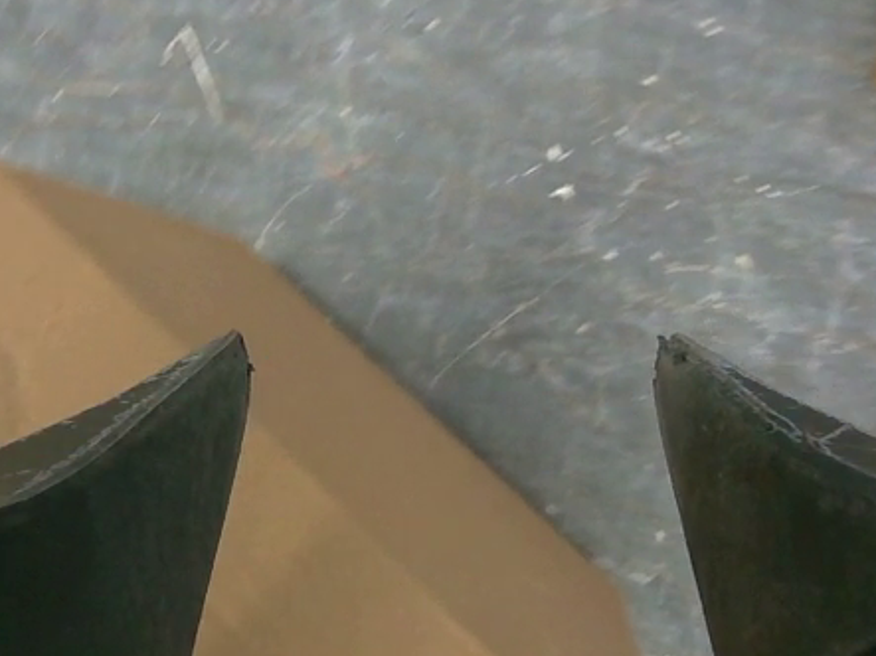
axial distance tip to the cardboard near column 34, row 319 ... 2.6 cm
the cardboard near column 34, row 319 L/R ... left
